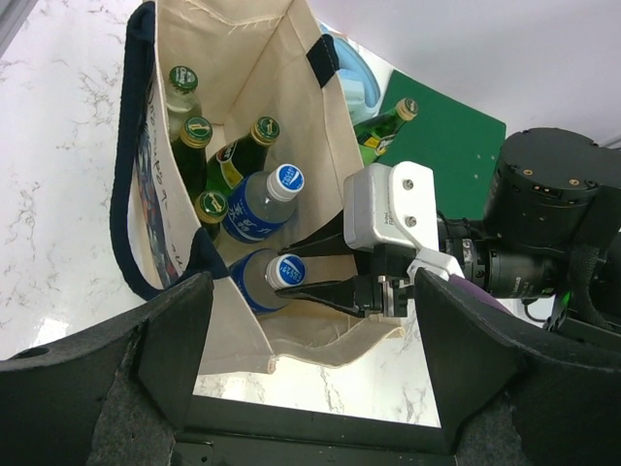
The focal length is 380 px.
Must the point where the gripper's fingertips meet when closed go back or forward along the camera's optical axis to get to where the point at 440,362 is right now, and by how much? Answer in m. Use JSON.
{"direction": "back", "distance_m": 0.031}

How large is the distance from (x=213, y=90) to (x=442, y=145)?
0.482m

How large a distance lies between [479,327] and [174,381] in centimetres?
8.4

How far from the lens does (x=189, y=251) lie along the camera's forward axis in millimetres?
248

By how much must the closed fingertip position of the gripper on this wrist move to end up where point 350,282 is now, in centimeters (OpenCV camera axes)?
(2.4, 1.3, 10.0)

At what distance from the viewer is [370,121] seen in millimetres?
555

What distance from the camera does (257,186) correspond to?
370 millimetres

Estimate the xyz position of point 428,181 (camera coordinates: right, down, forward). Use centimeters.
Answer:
(5.9, -2.8, 20.1)

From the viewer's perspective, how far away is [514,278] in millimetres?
249

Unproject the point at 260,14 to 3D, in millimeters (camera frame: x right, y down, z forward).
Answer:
(-52, -207, 355)

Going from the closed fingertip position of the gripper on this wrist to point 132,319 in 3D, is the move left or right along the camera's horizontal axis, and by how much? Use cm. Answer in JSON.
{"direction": "left", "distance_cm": 4.5}

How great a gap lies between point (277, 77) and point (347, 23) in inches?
16.90

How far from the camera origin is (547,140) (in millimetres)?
214

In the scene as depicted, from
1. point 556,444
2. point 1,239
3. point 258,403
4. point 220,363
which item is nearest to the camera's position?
point 556,444

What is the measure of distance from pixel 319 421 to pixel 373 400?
0.093 m

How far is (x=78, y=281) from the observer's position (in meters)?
0.423

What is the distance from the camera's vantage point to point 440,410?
0.119 meters

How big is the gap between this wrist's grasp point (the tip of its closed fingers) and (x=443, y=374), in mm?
58

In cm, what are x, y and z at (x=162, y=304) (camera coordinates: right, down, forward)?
(-4.3, 2.0, 10.7)

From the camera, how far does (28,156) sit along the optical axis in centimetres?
43.4

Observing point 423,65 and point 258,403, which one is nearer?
point 258,403

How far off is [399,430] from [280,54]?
54.3cm

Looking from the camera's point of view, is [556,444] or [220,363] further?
[220,363]

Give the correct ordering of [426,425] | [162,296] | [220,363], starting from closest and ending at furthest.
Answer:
[162,296] < [220,363] < [426,425]

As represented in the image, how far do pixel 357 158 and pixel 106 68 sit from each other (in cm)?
39.7

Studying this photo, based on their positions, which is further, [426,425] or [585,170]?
[426,425]

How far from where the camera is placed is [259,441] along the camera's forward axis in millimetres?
467
